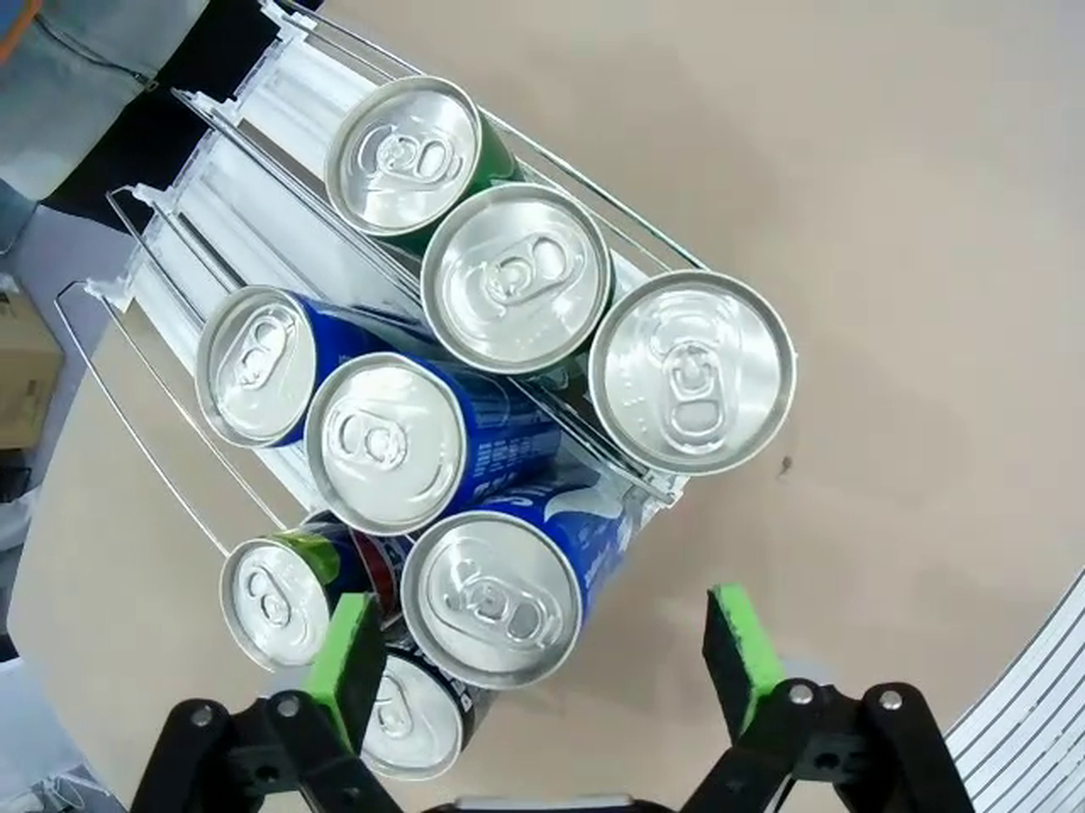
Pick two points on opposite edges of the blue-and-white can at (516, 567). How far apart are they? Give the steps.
True size ≈ 4.8 cm
Edges: (438, 523), (591, 609)
Apparent size = sqrt((591 - 438)^2 + (609 - 523)^2) = 176 px
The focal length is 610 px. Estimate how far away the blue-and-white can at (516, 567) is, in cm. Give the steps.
Depth = focal length * true size / apparent size = 610 * 4.8 / 176 = 16.6 cm
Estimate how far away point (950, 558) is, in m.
0.259
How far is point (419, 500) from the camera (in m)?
0.166
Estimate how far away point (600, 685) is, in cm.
29.9
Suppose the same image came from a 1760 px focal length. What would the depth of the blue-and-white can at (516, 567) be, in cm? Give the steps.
Depth = focal length * true size / apparent size = 1760 * 4.8 / 176 = 48.0 cm
